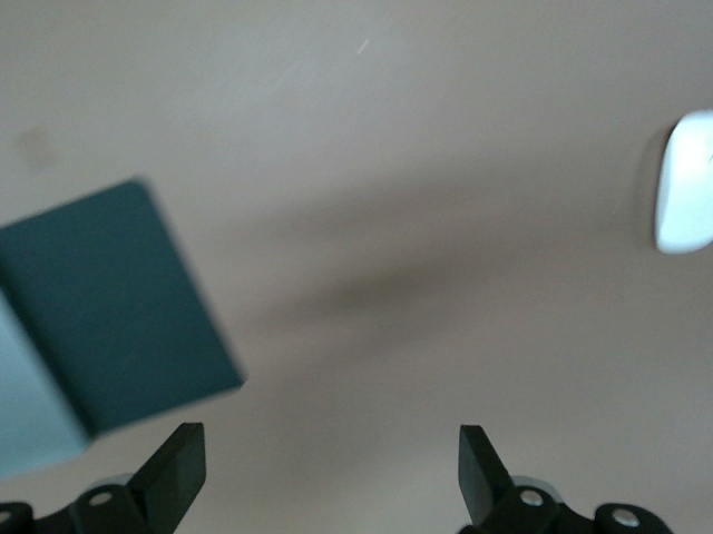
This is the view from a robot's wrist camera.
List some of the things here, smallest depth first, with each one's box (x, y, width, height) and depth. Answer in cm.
dark teal box: [0, 179, 243, 257]; 36.8 cm
white computer mouse: [655, 110, 58, 144]; 37.9 cm

